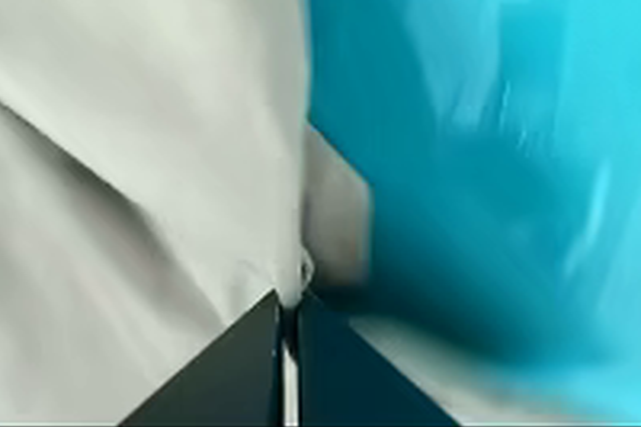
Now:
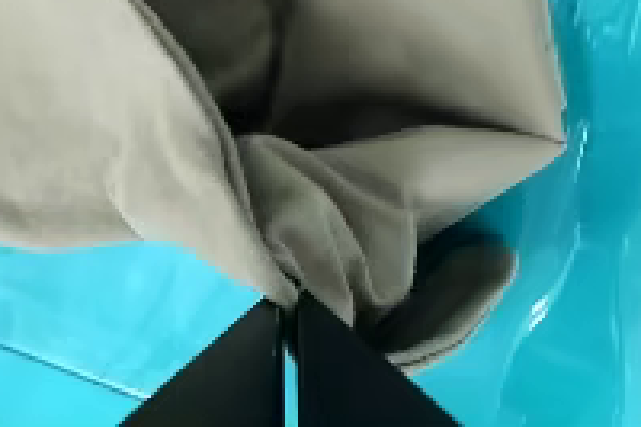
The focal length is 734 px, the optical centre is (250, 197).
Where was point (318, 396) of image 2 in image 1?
on the gripper
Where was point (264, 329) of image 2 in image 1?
on the gripper
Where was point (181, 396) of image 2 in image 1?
on the gripper
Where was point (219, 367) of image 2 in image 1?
on the gripper
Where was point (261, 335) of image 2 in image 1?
on the gripper
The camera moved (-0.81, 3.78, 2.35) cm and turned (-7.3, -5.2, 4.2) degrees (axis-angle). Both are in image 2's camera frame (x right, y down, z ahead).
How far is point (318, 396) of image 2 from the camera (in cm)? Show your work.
Match in image 1: it moves with the camera, so can't triangulate
Depth ≈ 11.5 cm
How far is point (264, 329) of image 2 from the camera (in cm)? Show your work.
Match in image 1: it moves with the camera, so can't triangulate
Depth ≈ 14.1 cm
